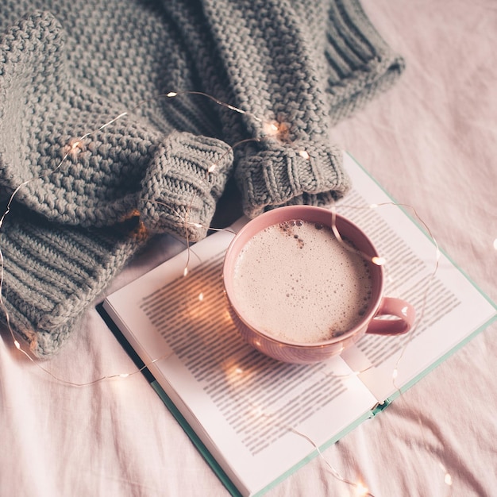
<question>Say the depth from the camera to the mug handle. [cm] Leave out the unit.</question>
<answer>61.2</answer>
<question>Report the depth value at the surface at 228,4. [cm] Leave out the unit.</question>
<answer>70.9</answer>
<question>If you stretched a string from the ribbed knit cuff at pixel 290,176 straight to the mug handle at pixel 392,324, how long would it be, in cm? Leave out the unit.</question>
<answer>13.8</answer>
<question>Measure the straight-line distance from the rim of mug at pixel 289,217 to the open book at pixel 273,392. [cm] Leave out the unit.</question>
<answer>13.4</answer>
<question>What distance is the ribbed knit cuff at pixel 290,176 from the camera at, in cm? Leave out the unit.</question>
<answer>64.8</answer>
